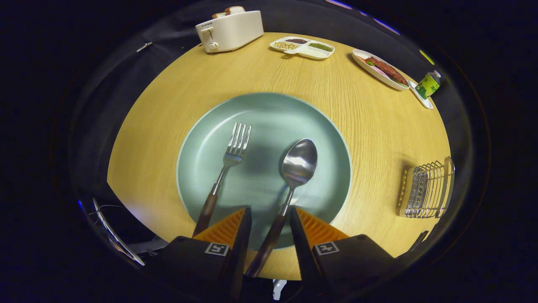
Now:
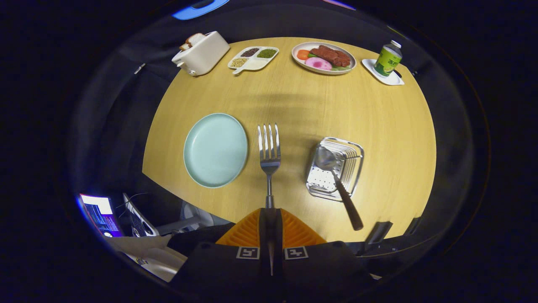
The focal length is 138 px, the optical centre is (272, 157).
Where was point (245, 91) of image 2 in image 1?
[307, 77]
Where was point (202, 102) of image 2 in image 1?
[224, 80]
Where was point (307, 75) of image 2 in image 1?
[374, 83]
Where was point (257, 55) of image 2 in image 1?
[309, 45]
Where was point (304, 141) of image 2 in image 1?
[397, 161]
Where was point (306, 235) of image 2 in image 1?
on the gripper
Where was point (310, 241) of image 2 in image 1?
on the gripper
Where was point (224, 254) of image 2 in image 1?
on the gripper
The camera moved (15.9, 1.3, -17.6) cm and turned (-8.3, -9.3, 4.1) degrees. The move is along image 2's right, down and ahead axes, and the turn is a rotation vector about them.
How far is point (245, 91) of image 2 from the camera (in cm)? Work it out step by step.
Same point in image 1: (307, 77)
Lens distortion: too large to triangulate
Estimated depth ≈ 34.7 cm
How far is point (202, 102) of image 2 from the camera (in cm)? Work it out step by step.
Same point in image 1: (224, 80)
Lens distortion: too large to triangulate
Estimated depth ≈ 37.9 cm
